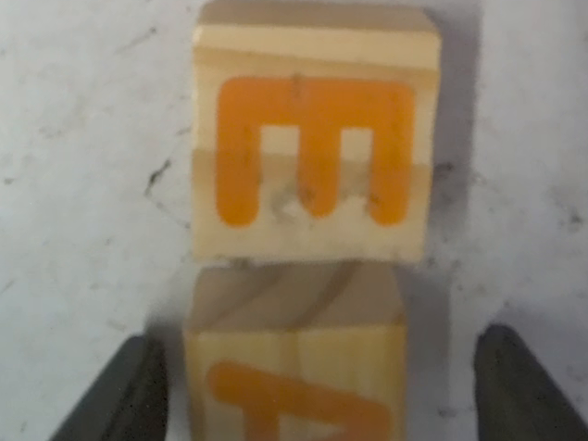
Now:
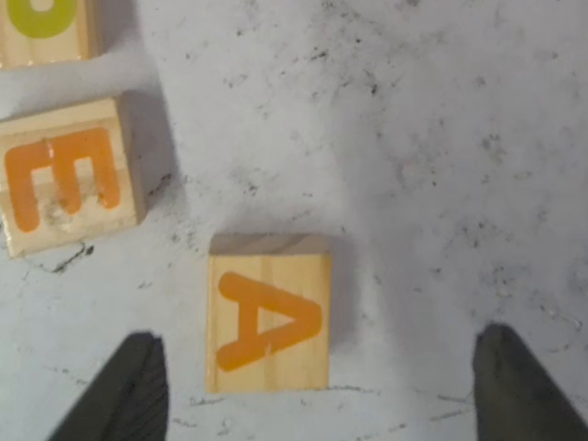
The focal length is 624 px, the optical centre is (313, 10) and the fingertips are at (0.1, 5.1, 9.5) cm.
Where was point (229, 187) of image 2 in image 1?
[539, 209]
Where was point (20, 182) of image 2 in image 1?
[238, 141]
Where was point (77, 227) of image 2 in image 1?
[319, 240]
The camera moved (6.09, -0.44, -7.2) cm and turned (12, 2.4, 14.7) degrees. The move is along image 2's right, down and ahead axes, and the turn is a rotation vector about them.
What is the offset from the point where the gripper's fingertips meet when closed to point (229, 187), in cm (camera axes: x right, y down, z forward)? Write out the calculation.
In image 1: (539, 209)
Lens distortion: small
Corrected for the turn = (539, 209) rotated by (-12, -2.4, -14.7) degrees = (591, 291)
Shift in x = 591 - 229 = 362 px
Pixels from centre = 591 - 313 = 278 px
Depth = (focal length · move right - pixels from centre · move ahead) / shift = (624 · 6.09 - 278 · (-7.2)) / 362 = (3800.16 - (-2001.6)) / 362 = 5801.76 / 362 = 16.0 cm
Right of the camera ≈ -2.2 cm
Down from the camera ≈ 4.2 cm
Offset = (right, down, depth) - fingertips = (-2.2, 4.2, 16.0) - (0.1, 5.1, 9.5) = (-2.3, -0.9, 6.5) cm
Would closing now pinch that exact spot? no
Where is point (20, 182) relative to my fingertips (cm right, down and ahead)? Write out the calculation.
In image 1: (238, 141)
Lens distortion: small
Corrected for the turn = (238, 141) rotated by (-12, -2.4, -14.7) degrees = (261, 306)
Shift in x = 261 - 20 = 241 px
Pixels from centre = 261 - 313 = -52 px
Depth = (focal length · move right - pixels from centre · move ahead) / shift = (624 · 6.09 - (-52) · (-7.2)) / 241 = (3800.16 - 374.4) / 241 = 3425.76 / 241 = 14.2 cm
Right of the camera ≈ -6.7 cm
Down from the camera ≈ 3.7 cm
Offset = (right, down, depth) - fingertips = (-6.7, 3.7, 14.2) - (0.1, 5.1, 9.5) = (-6.8, -1.4, 4.7) cm
Would closing now pinch that exact spot? no
